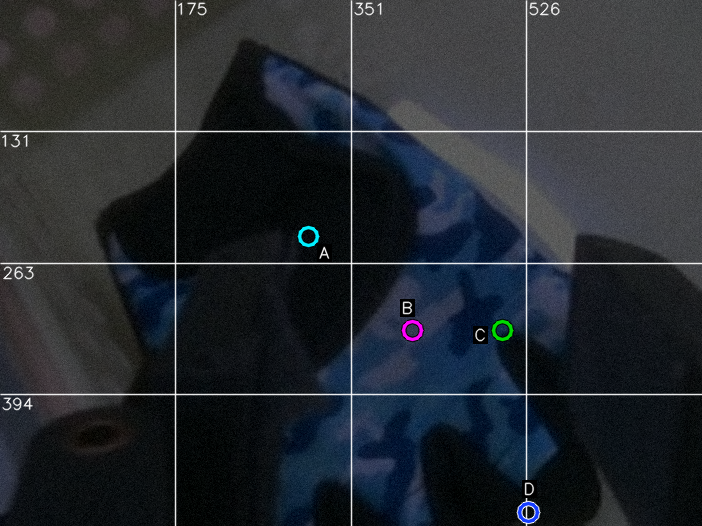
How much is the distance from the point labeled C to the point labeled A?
about 0.047 metres
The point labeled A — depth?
about 0.183 metres
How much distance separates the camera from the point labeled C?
about 0.172 metres
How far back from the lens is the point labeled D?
about 0.162 metres
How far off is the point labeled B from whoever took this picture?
about 0.174 metres
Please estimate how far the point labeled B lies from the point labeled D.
about 0.043 metres
